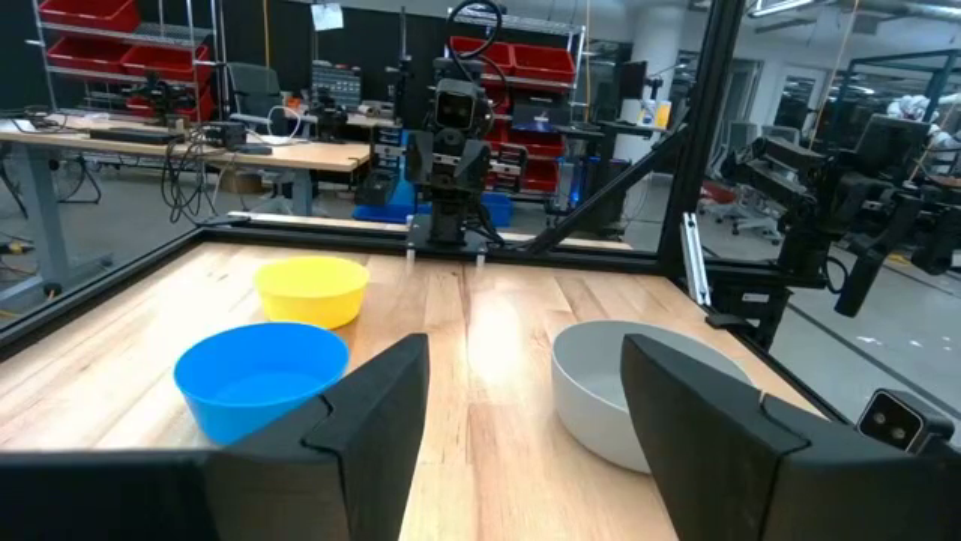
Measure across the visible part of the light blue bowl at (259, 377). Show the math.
Physical span: about 12.0 cm
Edge pixels: (189, 407), (327, 330)
Span in the image = sqrt((327 - 189)^2 + (407 - 330)^2) = 158 px
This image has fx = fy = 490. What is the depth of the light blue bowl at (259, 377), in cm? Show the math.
Depth = focal length * physical span / span in the image = 490 * 12.0 / 158 = 37.2 cm
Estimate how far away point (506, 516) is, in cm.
31.3
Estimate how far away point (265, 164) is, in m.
2.009
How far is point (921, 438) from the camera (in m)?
0.370
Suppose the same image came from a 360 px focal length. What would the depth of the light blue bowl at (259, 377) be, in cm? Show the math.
Depth = focal length * physical span / span in the image = 360 * 12.0 / 158 = 27.3 cm
